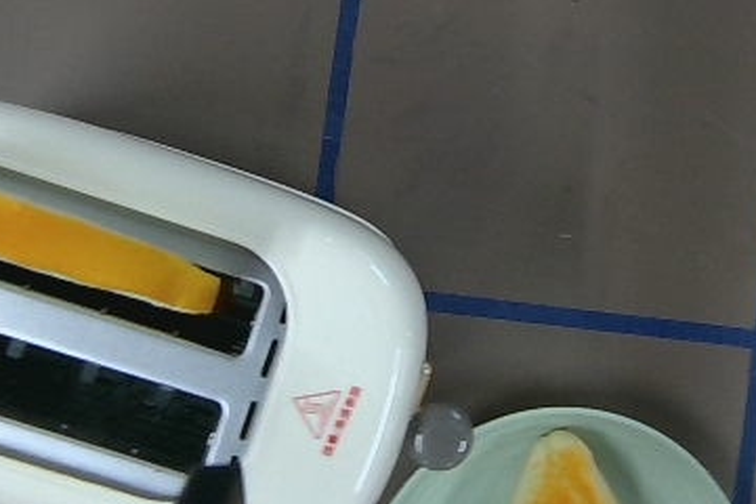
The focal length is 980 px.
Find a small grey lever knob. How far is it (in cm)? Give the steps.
Position in the image: (442, 433)
Edges: (442, 404), (442, 469)
Apparent size = 469 − 404 = 65 px
Physical size ≈ 2.3 cm
Distance from the camera = focal length × physical size / apparent size = 980 × 2.3 / 65 = 34.7 cm
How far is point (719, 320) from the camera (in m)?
0.51
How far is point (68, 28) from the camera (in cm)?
48.5
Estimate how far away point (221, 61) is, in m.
0.49
